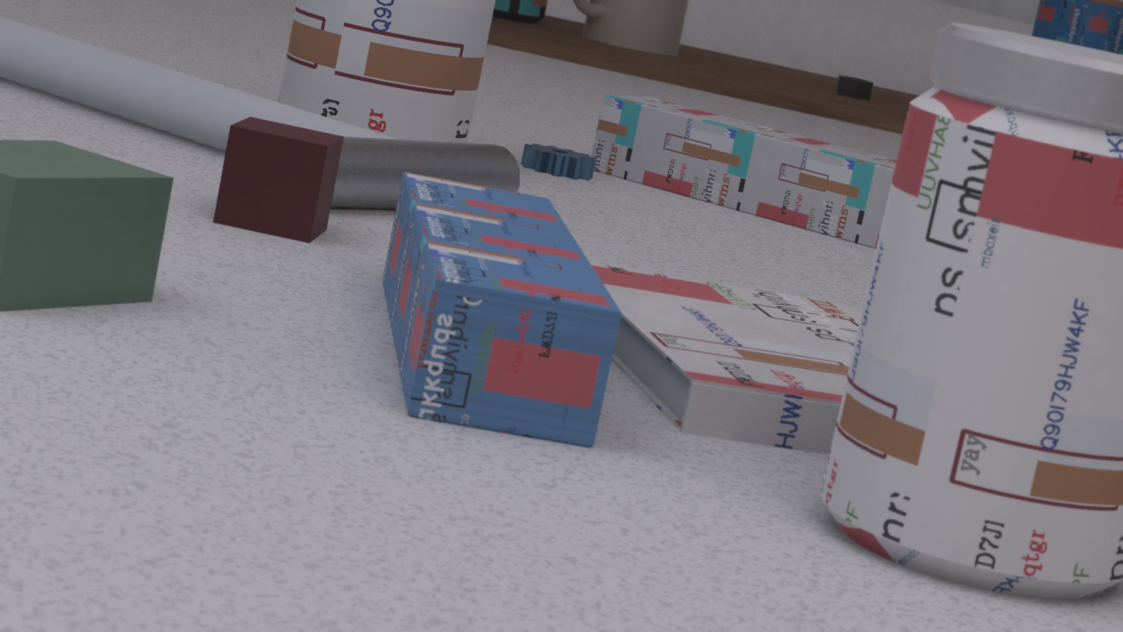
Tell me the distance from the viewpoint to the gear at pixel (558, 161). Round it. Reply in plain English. Somewhere near 45 inches.
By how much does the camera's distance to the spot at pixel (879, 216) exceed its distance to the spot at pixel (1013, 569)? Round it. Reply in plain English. Just about 22 inches.
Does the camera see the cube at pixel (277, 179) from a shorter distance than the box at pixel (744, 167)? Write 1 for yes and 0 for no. 1
